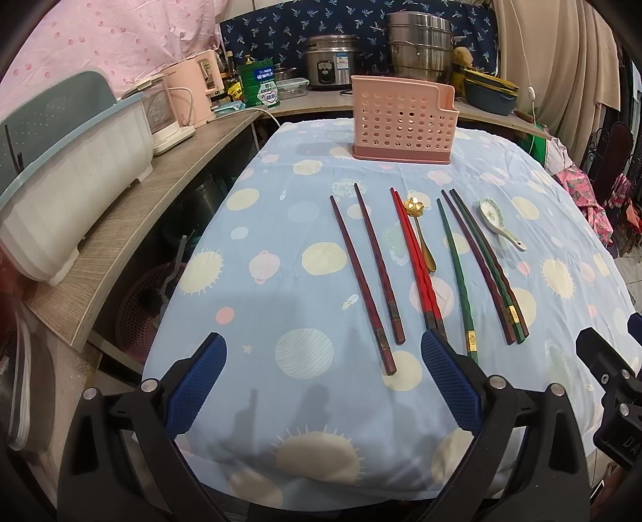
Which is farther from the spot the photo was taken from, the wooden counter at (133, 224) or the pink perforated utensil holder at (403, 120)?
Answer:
The pink perforated utensil holder is further away.
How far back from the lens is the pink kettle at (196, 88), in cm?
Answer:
Approximately 54.2 centimeters.
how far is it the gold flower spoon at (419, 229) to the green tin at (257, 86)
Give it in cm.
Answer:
Estimated: 73.3 centimeters.
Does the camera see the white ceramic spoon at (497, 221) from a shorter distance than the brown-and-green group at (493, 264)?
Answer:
no
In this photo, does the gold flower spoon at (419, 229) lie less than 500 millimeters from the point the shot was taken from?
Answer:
yes
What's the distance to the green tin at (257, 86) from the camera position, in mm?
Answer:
650 millimeters.
